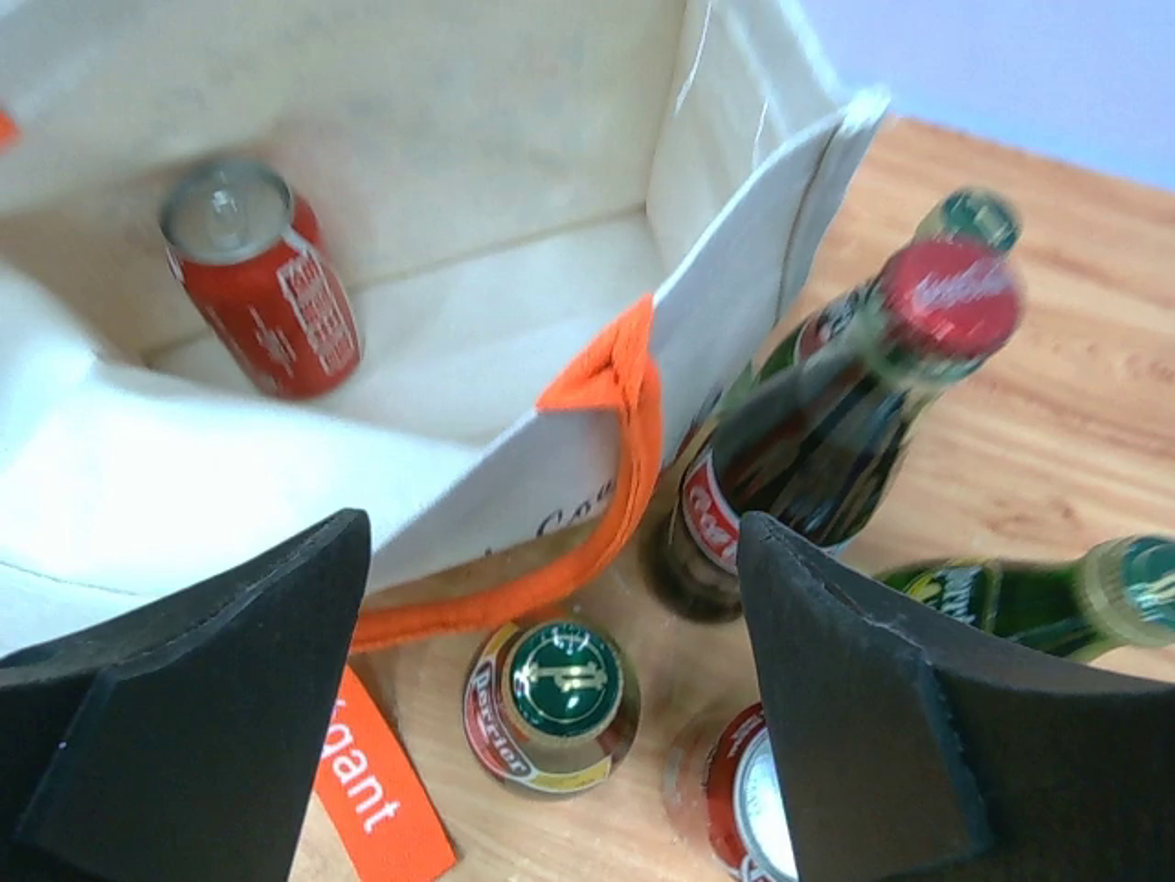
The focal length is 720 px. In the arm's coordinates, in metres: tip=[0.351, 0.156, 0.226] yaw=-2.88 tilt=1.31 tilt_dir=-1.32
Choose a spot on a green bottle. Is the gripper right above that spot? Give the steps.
Green bottle: at (1098, 601)
Going straight down, the gripper lands at: (541, 667)
Offset right in the picture ≈ 0.145 m
Offset up in the picture ≈ -0.006 m (measured parallel to the ground, though from here the point appears above the landing spot)
Picture right, in the arm's axes = (cos(yaw), sin(yaw)) = (cos(-2.88), sin(-2.88)) = (-0.966, -0.259)
Picture up, in the arm's axes = (-sin(yaw), cos(yaw)) = (0.259, -0.966)
Move = offset right × picture right + offset up × picture up = 0.145 × (-0.966, -0.259) + (-0.006) × (0.259, -0.966) = (-0.142, -0.032) m
Target = tip + move = (0.351, 0.156) + (-0.142, -0.032) = (0.209, 0.124) m
Length of the move = √((-0.142)² + (-0.032)²) = 0.146 m
Lined up (within 0.02 m)? 0.146 ≥ 0.02, so no
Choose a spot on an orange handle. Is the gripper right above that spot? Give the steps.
Orange handle: at (614, 377)
Going straight down, the gripper lands at: (541, 667)
Offset right in the picture ≈ 0.014 m
Offset up in the picture ≈ 0.036 m
Picture right, in the arm's axes = (cos(yaw), sin(yaw)) = (cos(-2.88), sin(-2.88)) = (-0.966, -0.259)
Picture up, in the arm's axes = (-sin(yaw), cos(yaw)) = (0.259, -0.966)
Move = offset right × picture right + offset up × picture up = 0.014 × (-0.966, -0.259) + 0.036 × (0.259, -0.966) = (-0.004, -0.038) m
Target = tip + move = (0.351, 0.156) + (-0.004, -0.038) = (0.347, 0.118) m
Length of the move = √((-0.004)² + (-0.038)²) = 0.038 m
Lined up (within 0.02 m)? 0.038 ≥ 0.02, so no
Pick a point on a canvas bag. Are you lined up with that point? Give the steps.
Canvas bag: at (516, 166)
Going straight down, the gripper lands at: (541, 667)
Offset right in the picture ≈ -0.019 m
Offset up in the picture ≈ 0.233 m
Picture right, in the arm's axes = (cos(yaw), sin(yaw)) = (cos(-2.88), sin(-2.88)) = (-0.966, -0.259)
Picture up, in the arm's axes = (-sin(yaw), cos(yaw)) = (0.259, -0.966)
Move = offset right × picture right + offset up × picture up = -0.019 × (-0.966, -0.259) + 0.233 × (0.259, -0.966) = (0.079, -0.220) m
Target = tip + move = (0.351, 0.156) + (0.079, -0.220) = (0.430, -0.064) m
Length of the move = √(0.079² + (-0.220)²) = 0.234 m
Lined up (within 0.02 m)? 0.234 ≥ 0.02, so no
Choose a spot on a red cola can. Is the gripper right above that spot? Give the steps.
Red cola can: at (724, 803)
Going straight down, the gripper lands at: (541, 667)
Offset right in the picture ≈ 0.058 m
Offset up in the picture ≈ -0.055 m
Picture right, in the arm's axes = (cos(yaw), sin(yaw)) = (cos(-2.88), sin(-2.88)) = (-0.966, -0.259)
Picture up, in the arm's axes = (-sin(yaw), cos(yaw)) = (0.259, -0.966)
Move = offset right × picture right + offset up × picture up = 0.058 × (-0.966, -0.259) + (-0.055) × (0.259, -0.966) = (-0.070, 0.038) m
Target = tip + move = (0.351, 0.156) + (-0.070, 0.038) = (0.281, 0.194) m
Length of the move = √((-0.070)² + 0.038²) = 0.080 m
Lined up (within 0.02 m)? 0.080 ≥ 0.02, so no
